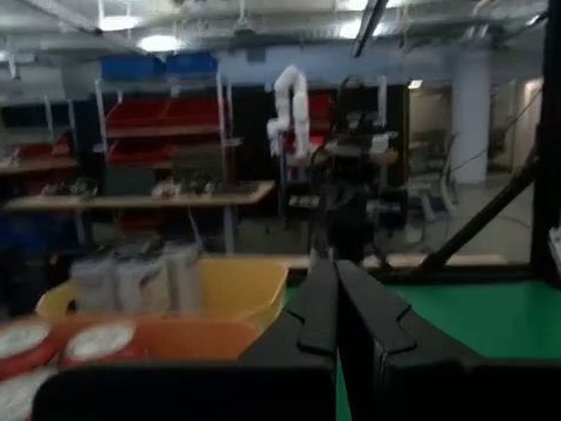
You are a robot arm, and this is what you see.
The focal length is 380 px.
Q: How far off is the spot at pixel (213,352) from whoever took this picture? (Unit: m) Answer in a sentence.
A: The camera is separated from the spot at pixel (213,352) by 0.37 m.
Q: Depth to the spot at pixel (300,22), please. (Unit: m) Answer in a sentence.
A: The spot at pixel (300,22) appears at a camera distance of 4.31 m.
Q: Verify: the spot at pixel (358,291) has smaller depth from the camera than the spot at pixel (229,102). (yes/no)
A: yes
